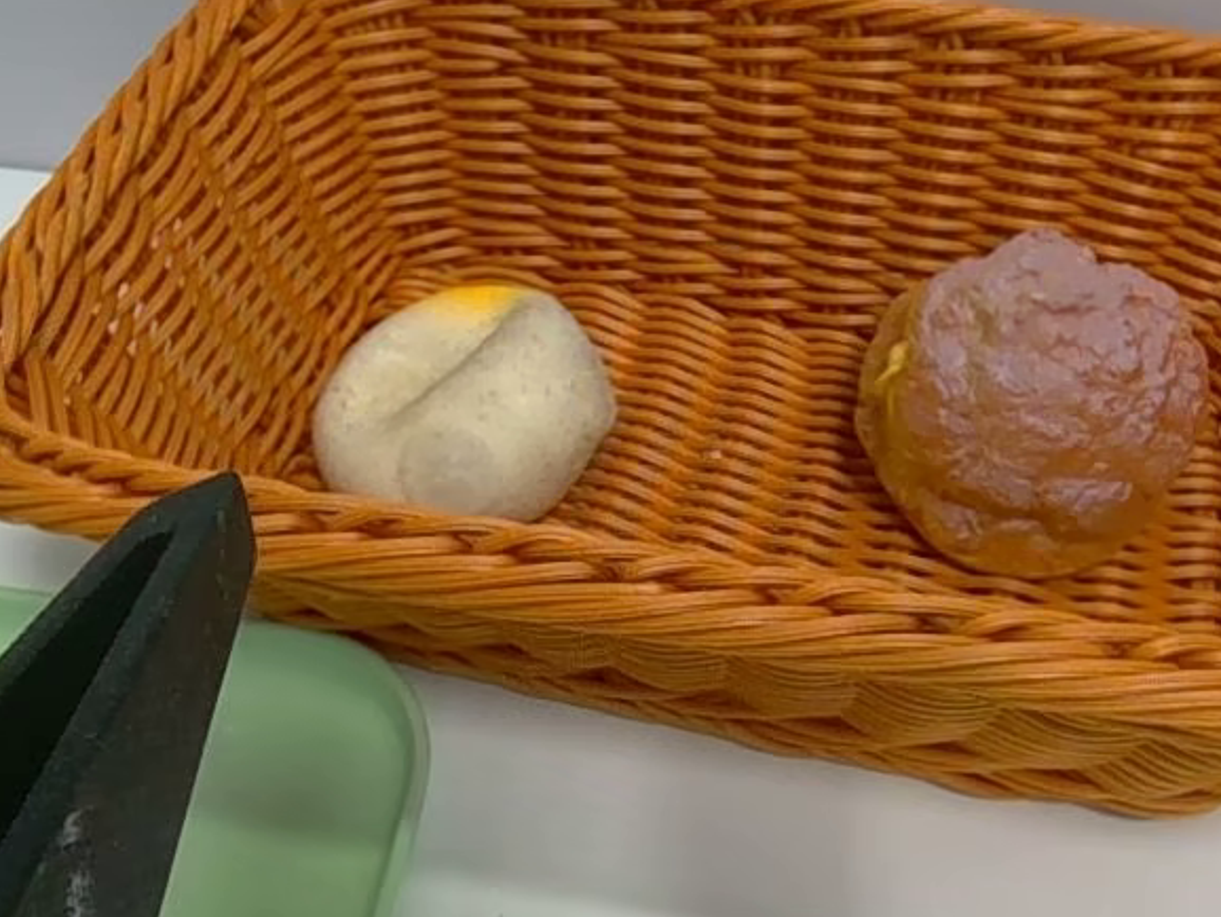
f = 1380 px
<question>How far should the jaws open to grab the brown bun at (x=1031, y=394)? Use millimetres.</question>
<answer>About 73 millimetres across.</answer>
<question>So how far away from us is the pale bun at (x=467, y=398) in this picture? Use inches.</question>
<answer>I'd estimate 11.5 inches.</answer>
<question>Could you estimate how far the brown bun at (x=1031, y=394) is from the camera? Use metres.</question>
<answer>The camera is 0.282 metres from the brown bun at (x=1031, y=394).</answer>
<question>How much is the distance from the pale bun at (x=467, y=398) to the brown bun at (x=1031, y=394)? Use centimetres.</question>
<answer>I'd say 11.7 centimetres.</answer>
